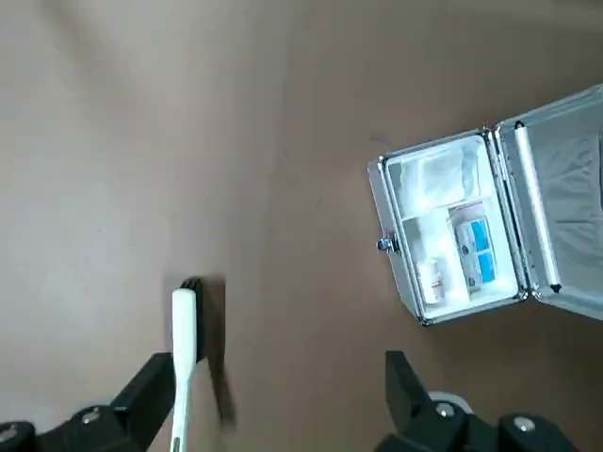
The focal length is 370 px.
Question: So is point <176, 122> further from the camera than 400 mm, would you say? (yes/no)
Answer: yes

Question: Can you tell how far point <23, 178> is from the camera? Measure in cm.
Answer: 62.8 cm

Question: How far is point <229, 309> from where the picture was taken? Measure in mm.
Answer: 638 mm

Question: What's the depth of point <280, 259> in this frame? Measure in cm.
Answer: 62.8 cm

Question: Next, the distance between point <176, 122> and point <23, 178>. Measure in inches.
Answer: 11.4 in

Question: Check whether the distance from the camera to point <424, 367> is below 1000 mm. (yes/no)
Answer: yes

